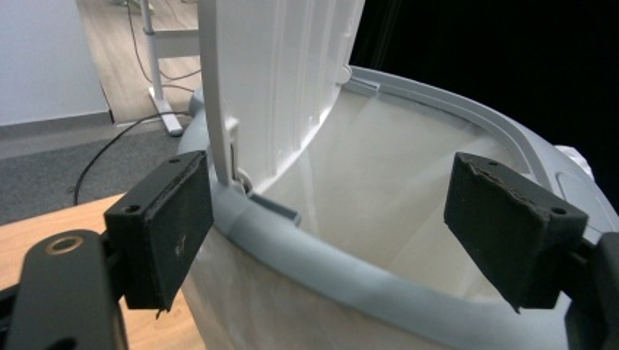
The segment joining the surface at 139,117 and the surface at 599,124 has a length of 190 cm.
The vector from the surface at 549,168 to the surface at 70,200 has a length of 144 cm.
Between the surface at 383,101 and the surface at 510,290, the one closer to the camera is the surface at 510,290.
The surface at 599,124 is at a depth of 95 cm.
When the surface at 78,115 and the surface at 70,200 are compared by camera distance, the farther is the surface at 78,115.
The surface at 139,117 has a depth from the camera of 164 cm.
